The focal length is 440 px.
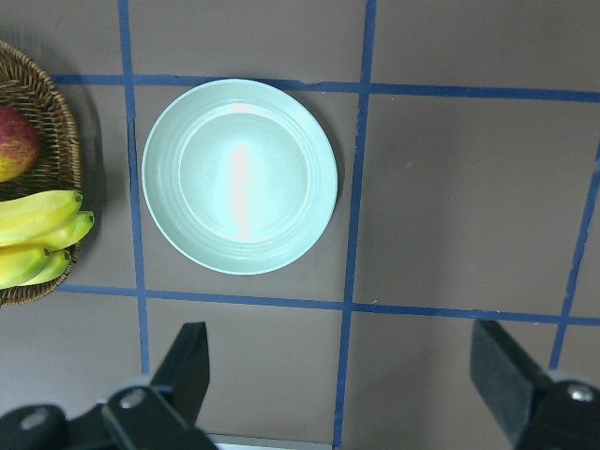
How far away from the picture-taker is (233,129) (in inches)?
17.39

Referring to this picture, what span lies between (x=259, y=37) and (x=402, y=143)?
175 millimetres

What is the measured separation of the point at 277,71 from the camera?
1.416 ft

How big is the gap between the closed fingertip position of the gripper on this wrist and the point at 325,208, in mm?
293

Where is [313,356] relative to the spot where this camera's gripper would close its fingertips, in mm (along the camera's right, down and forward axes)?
(-4, 118, 356)

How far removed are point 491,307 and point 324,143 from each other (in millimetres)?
258

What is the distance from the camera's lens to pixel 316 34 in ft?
1.379

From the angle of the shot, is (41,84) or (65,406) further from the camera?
(65,406)

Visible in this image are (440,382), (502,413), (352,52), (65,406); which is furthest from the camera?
(65,406)

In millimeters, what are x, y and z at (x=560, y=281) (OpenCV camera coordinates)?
(272, 63, 471)

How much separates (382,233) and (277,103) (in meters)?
0.173

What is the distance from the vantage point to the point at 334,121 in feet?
1.446

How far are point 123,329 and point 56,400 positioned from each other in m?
0.147

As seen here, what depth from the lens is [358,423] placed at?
536mm

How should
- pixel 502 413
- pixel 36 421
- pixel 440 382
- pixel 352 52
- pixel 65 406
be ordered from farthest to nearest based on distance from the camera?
pixel 65 406, pixel 440 382, pixel 352 52, pixel 502 413, pixel 36 421

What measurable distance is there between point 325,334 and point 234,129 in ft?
0.819

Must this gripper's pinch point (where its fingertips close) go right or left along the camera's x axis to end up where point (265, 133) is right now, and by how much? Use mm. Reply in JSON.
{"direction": "left", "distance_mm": 53}

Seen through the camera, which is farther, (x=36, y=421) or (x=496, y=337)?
(x=496, y=337)

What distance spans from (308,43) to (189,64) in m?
0.120

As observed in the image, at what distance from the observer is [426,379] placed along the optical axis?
51.4 cm

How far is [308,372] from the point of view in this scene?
52.1 centimetres

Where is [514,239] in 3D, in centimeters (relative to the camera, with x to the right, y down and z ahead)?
(21.8, 1.7, 46.2)

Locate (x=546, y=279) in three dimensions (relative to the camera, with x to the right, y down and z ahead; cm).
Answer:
(25.7, 6.1, 47.2)

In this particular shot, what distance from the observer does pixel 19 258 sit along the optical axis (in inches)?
16.13

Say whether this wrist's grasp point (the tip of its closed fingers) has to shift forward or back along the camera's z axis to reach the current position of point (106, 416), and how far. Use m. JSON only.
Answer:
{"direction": "back", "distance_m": 0.066}

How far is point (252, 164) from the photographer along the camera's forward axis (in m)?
0.451

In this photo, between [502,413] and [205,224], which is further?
[205,224]
